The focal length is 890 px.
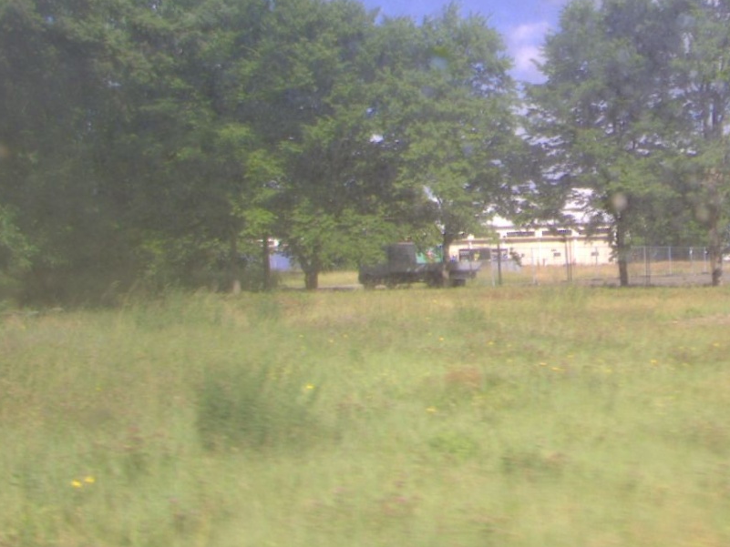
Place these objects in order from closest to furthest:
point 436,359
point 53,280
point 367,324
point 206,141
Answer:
point 436,359 → point 367,324 → point 53,280 → point 206,141

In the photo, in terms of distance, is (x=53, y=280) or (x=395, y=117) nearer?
(x=53, y=280)

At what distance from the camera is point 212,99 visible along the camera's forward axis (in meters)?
32.9

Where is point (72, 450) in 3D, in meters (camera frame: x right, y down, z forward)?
(-2.01, 1.20, 6.85)

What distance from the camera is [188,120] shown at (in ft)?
102

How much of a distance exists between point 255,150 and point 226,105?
2429 millimetres

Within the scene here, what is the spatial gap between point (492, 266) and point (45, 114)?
2544 centimetres

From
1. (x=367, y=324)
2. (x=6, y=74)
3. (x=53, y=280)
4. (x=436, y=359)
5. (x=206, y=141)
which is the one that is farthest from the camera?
(x=206, y=141)

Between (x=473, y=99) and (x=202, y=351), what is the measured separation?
2108cm

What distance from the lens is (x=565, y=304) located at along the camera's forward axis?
833 inches

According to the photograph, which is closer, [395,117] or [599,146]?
[599,146]

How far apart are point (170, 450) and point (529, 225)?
2794 cm

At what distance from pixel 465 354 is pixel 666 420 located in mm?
5213

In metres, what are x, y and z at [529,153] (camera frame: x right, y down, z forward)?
(5.44, -3.84, 29.26)

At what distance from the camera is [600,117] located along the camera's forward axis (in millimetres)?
26137

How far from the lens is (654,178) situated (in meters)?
23.1

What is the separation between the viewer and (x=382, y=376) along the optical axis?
9194 millimetres

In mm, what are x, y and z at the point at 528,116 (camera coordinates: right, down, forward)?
(4949, -4616, 26768)

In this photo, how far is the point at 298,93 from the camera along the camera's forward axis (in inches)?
1261

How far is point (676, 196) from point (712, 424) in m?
16.1

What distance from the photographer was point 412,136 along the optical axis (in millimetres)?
29243

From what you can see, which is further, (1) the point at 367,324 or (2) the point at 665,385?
(1) the point at 367,324

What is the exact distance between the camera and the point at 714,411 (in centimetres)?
742
